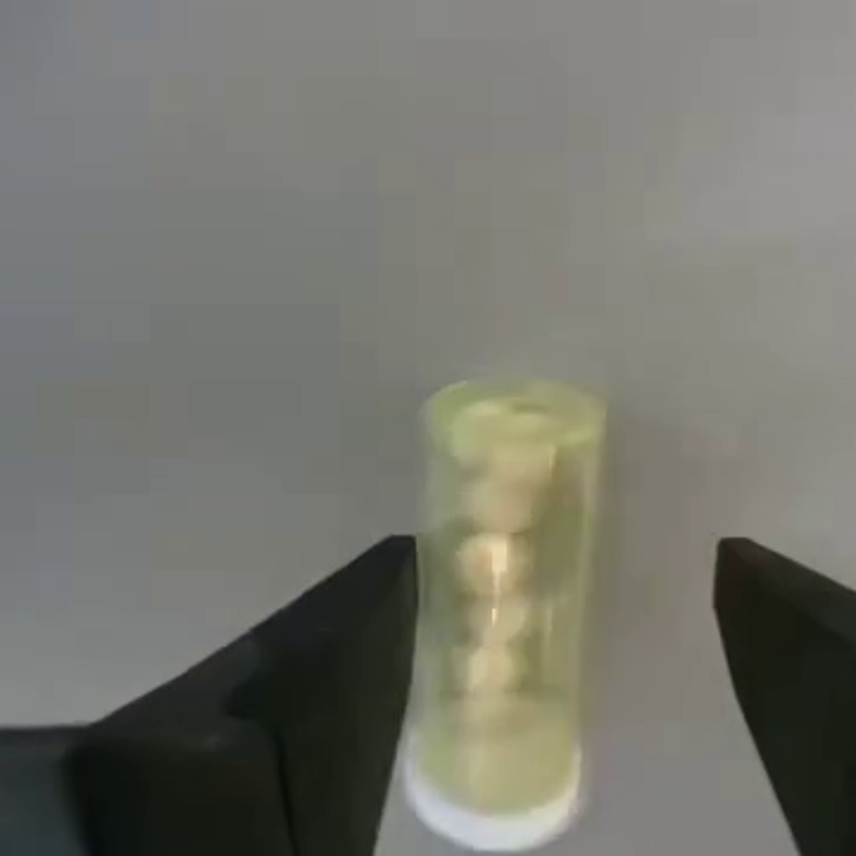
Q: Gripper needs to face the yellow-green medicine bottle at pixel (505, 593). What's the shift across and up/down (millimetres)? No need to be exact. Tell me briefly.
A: Shift it 9 mm left and 8 mm down.
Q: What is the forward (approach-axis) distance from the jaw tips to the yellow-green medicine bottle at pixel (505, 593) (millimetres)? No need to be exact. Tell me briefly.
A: 6 mm ahead.
